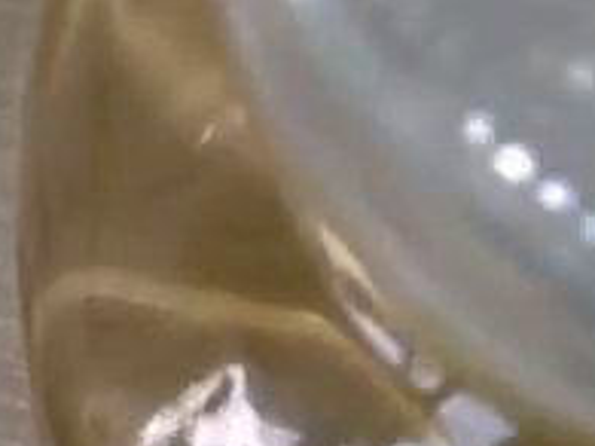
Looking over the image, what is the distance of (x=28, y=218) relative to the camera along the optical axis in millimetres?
191

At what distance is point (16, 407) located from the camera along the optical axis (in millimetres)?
182

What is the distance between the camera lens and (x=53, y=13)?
0.672 ft

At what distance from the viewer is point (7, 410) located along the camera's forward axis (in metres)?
0.181
